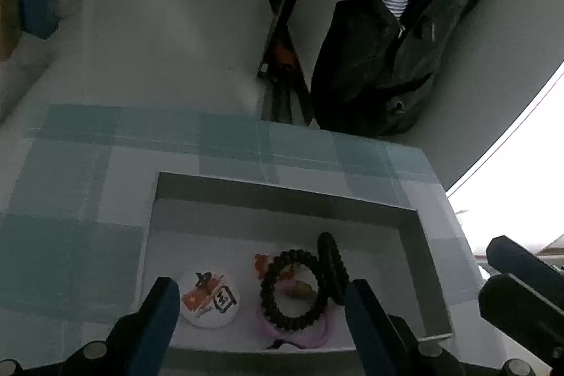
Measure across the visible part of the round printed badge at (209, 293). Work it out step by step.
True size ≈ 3.6 cm
Opposite edges: (208, 271), (211, 329)
Apparent size = √((211 - 208)² + (329 - 271)²) = 58 px
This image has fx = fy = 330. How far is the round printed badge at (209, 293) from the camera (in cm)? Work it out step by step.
Distance = focal length × true size / apparent size = 330 × 3.6 / 58 = 20.5 cm
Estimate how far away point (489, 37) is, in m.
0.358
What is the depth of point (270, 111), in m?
1.012
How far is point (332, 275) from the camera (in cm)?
19.8
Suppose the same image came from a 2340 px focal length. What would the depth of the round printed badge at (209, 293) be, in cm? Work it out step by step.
Distance = focal length × true size / apparent size = 2340 × 3.6 / 58 = 145.2 cm
